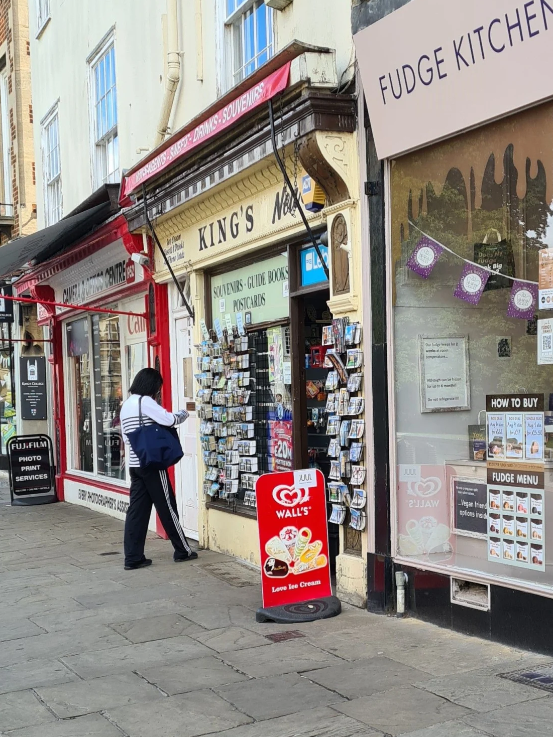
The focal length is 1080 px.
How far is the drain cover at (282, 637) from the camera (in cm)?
690.6
